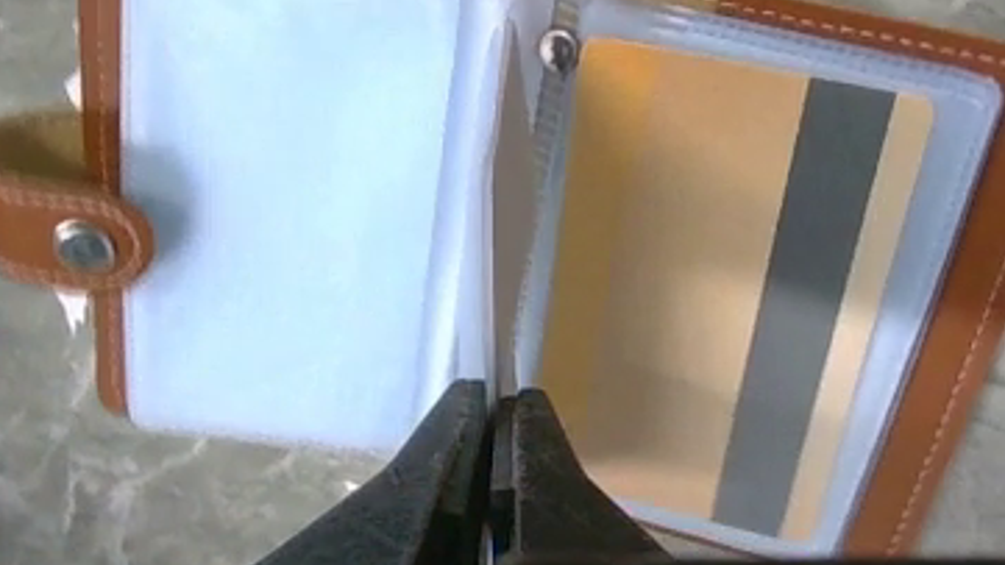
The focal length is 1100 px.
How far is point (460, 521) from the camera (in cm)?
9.6
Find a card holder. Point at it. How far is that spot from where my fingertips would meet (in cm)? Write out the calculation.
Where the fingertips would meet: pixel (518, 400), depth ≈ 14.9 cm
Card holder: pixel (753, 243), depth ≈ 18.2 cm
Ahead = object depth - fingertip depth = 18.2 - 14.9 = 3.3 cm
Right of the fingertips ≈ 3.8 cm
Down from the fingertips ≈ -2.2 cm
Straight-line distance = √(ahead² + right² + down²) = √(3.3² + 3.8² + (-2.2)²) = 5.5 cm
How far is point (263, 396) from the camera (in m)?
0.223
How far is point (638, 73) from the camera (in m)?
0.172
